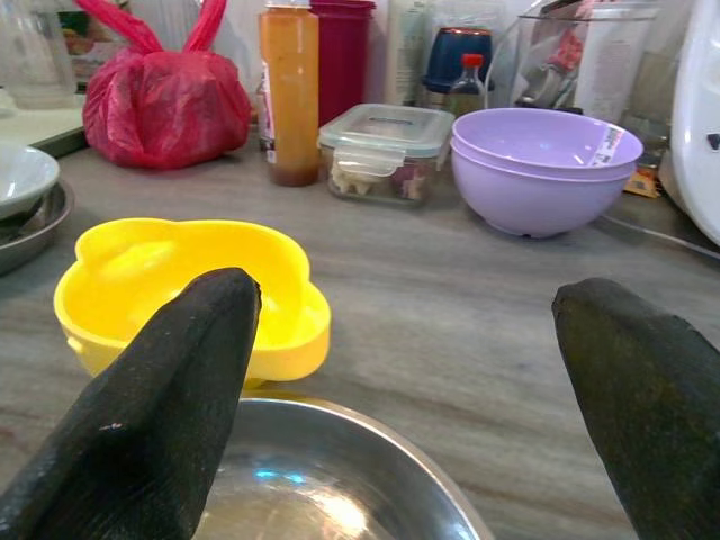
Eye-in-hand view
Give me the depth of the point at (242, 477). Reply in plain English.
Measured from the camera, the point at (242, 477) is 16.1 cm away.
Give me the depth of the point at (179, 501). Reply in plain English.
Measured from the camera, the point at (179, 501) is 6.4 cm away.
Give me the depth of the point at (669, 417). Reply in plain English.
Measured from the camera, the point at (669, 417) is 6.3 cm away.
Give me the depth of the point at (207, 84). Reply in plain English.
Measured from the camera, the point at (207, 84) is 45.5 cm away.
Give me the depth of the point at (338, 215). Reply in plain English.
Measured from the camera, the point at (338, 215) is 39.6 cm away.
